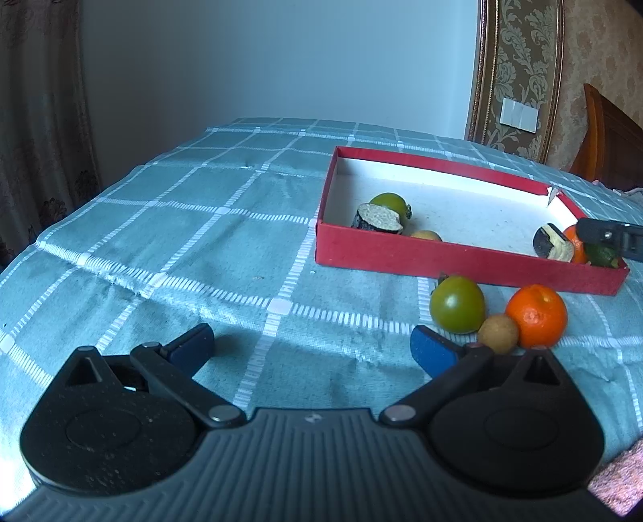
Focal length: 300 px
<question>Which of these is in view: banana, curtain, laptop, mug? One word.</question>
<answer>Curtain</answer>
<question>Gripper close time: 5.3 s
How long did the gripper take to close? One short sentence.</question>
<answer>The gripper took 5.3 s to close.</answer>
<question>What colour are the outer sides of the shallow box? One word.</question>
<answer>Red</answer>
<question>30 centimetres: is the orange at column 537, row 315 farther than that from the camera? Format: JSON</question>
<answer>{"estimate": false}</answer>
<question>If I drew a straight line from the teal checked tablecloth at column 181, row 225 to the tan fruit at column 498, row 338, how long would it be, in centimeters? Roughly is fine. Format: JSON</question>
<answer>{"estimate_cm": 26}</answer>
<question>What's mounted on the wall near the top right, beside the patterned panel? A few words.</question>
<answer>White light switch plate</answer>
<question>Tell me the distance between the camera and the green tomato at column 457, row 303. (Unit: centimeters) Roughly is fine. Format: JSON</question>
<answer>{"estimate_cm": 15}</answer>
